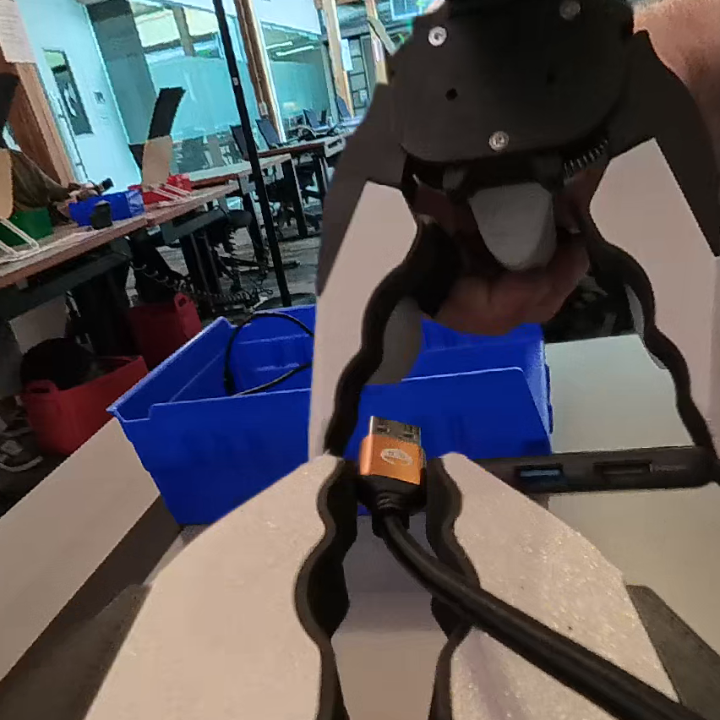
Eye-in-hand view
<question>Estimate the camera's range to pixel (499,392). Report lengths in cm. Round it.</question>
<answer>approximately 41 cm</answer>
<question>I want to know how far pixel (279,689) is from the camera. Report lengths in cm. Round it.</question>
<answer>approximately 7 cm</answer>
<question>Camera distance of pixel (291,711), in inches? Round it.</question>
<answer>approximately 3 in</answer>
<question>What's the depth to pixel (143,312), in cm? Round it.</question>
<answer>approximately 358 cm</answer>
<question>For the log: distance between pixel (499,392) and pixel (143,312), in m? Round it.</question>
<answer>approximately 3.37 m</answer>
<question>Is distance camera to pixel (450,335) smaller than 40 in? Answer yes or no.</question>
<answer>yes</answer>
